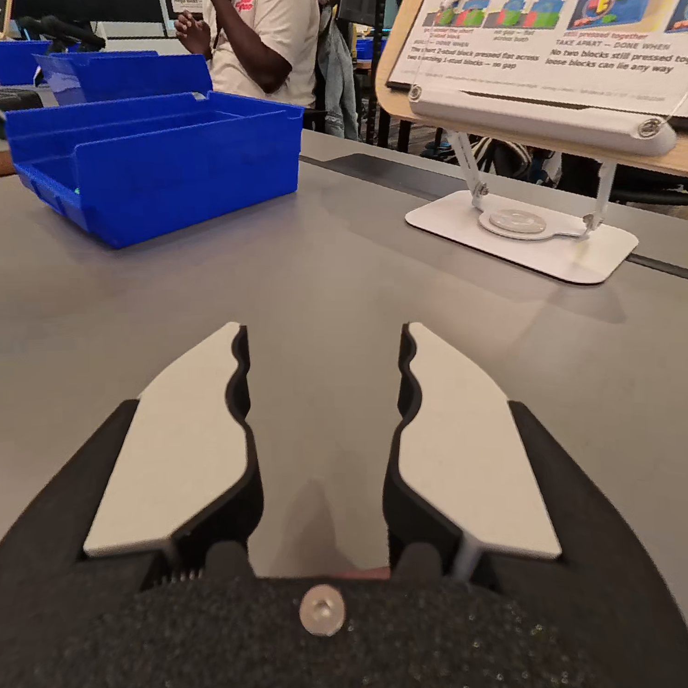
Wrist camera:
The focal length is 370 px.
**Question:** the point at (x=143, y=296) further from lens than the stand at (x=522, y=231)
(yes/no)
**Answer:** No.

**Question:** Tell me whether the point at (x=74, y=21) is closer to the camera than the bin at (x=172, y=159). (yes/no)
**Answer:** No.

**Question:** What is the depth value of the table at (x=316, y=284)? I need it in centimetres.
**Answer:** 34.7cm.

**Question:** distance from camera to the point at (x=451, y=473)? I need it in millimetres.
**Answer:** 73mm.

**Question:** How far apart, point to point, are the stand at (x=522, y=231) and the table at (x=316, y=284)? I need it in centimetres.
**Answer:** 25.0cm.

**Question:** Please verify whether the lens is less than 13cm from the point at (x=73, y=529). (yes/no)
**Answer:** Yes.

